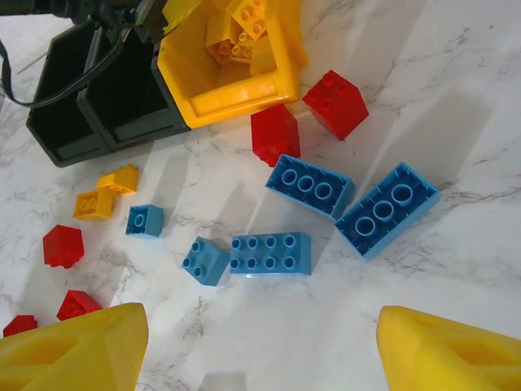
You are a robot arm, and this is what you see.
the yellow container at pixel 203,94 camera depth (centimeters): 30
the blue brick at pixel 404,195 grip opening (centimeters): 3
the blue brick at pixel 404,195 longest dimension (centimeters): 6
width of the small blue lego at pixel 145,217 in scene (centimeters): 4
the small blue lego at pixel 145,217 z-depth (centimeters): 33
